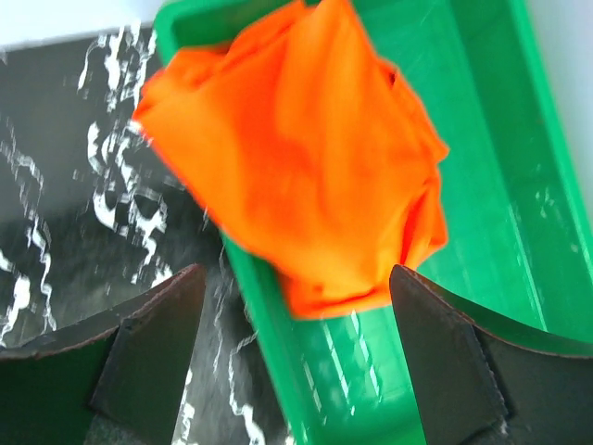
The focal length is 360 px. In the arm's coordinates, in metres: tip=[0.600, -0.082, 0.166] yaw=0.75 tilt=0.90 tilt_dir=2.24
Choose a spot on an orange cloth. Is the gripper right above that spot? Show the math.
Orange cloth: at (299, 136)
Spot straight below the gripper: (284, 260)
Gap right in the image ~ 0.010 m
Gap up in the image ~ 0.078 m
Image right, in the arm's axes = (cos(yaw), sin(yaw)) = (cos(0.75), sin(0.75)) = (0.732, 0.682)
Image up, in the arm's axes = (-sin(yaw), cos(yaw)) = (-0.682, 0.732)
Move = gap right * image right + gap up * image up = 0.010 * (0.732, 0.682) + 0.078 * (-0.682, 0.732) = (-0.046, 0.064) m
Goal = tip + move = (0.600, -0.082) + (-0.046, 0.064) = (0.554, -0.018) m
Length of the move = sqrt((-0.046)**2 + 0.064**2) = 0.079 m
Lined up (within 0.02 m)? 0.079 >= 0.02, so no
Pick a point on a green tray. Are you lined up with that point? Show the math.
Green tray: at (515, 257)
Spot straight below the gripper: (284, 260)
Gap right in the image ~ 0.205 m
Gap up in the image ~ -0.003 m
Image right, in the arm's axes = (cos(yaw), sin(yaw)) = (cos(0.75), sin(0.75)) = (0.732, 0.682)
Image up, in the arm's axes = (-sin(yaw), cos(yaw)) = (-0.682, 0.732)
Move = gap right * image right + gap up * image up = 0.205 * (0.732, 0.682) + (-0.003) * (-0.682, 0.732) = (0.152, 0.138) m
Goal = tip + move = (0.600, -0.082) + (0.152, 0.138) = (0.752, 0.056) m
Length of the move = sqrt(0.152**2 + 0.138**2) = 0.205 m
Lined up (within 0.02 m)? 0.205 >= 0.02, so no
